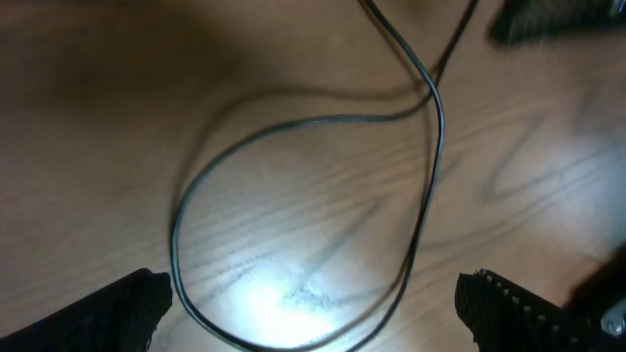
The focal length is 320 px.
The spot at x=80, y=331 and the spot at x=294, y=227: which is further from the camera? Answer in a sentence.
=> Of the spot at x=80, y=331 and the spot at x=294, y=227, the one sitting further away is the spot at x=294, y=227.
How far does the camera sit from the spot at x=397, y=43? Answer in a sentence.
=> The image puts the spot at x=397, y=43 at a depth of 255 millimeters.
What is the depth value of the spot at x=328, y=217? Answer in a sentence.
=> The camera sees the spot at x=328, y=217 at a depth of 240 millimeters.
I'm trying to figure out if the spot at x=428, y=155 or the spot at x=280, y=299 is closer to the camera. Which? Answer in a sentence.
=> Comparing the spot at x=428, y=155 and the spot at x=280, y=299, the smaller distance from the camera belongs to the spot at x=280, y=299.
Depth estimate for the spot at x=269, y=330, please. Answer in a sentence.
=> The spot at x=269, y=330 appears at a camera distance of 229 millimeters.
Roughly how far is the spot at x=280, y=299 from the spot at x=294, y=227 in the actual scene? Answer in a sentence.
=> The Euclidean distance from the spot at x=280, y=299 to the spot at x=294, y=227 measures 54 millimeters.
